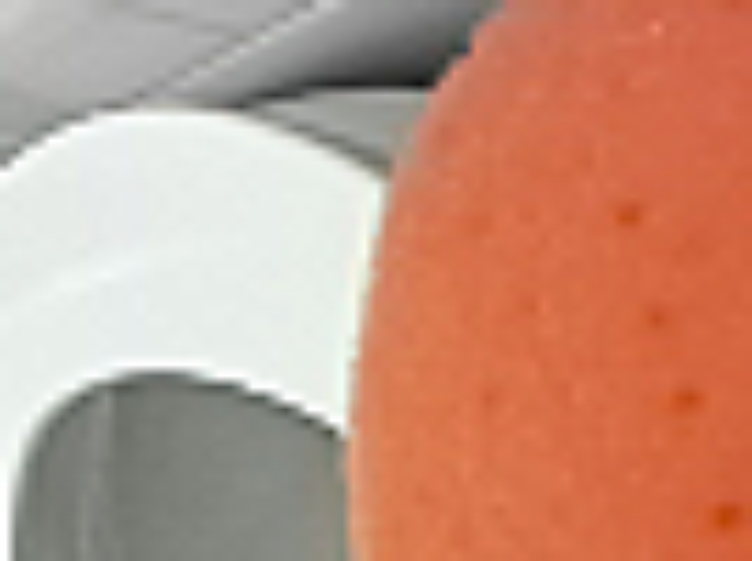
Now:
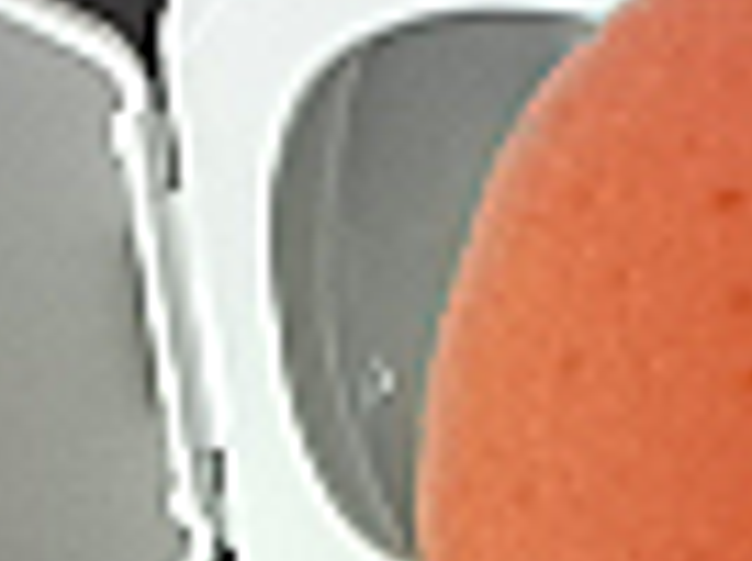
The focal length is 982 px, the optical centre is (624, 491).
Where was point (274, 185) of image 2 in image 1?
[17, 528]
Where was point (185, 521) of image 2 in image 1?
out of view
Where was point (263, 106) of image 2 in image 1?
out of view
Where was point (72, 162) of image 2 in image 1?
out of view
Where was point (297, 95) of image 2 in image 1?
[29, 444]
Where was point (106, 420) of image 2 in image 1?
out of view
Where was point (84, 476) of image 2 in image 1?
out of view
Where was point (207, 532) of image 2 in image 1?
out of view
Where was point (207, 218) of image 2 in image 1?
out of view
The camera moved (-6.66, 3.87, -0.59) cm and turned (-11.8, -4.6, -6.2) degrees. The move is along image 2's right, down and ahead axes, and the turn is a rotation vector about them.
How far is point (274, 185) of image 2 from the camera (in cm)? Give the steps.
Match in image 1: (17, 528)
Lens distortion: small
With the camera's turn undone = (17, 528) rotated by (11.8, 4.6, 6.2) degrees = (121, 267)
Parallax in x = 121 - 274 = -153 px
Pixels from centre = 121 - 624 = -503 px
Depth = (focal length * move right - pixels from centre * move ahead) / parallax = (982 * (-6.66) - (-503) * (-0.59)) / (-153) = (-6540.12 - 296.77) / (-153) = -6836.89 / (-153) = 44.7 cm
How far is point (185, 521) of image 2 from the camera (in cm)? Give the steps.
Match in image 1: out of view, so can't triangulate
Estimated depth: about 50.6 cm
